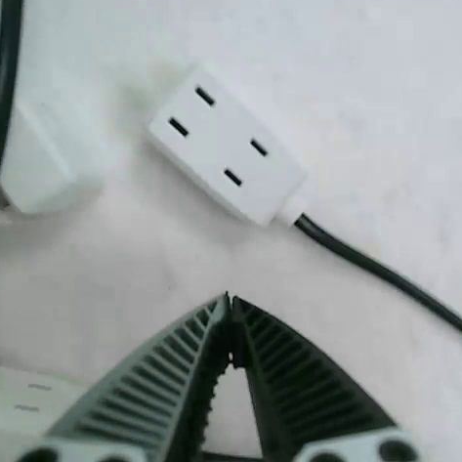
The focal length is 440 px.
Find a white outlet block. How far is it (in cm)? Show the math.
Location: (228, 150)
Edges: (168, 95), (296, 220)
Apparent size = √((296 − 168)² + (220 − 95)²) = 179 px
Physical size ≈ 5.8 cm
Depth = focal length × physical size / apparent size = 440 × 5.8 / 179 = 14.3 cm
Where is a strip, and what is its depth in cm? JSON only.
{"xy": [12, 398], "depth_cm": 13.4}
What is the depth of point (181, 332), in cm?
11.1
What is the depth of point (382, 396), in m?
0.167
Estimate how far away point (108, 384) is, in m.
0.092
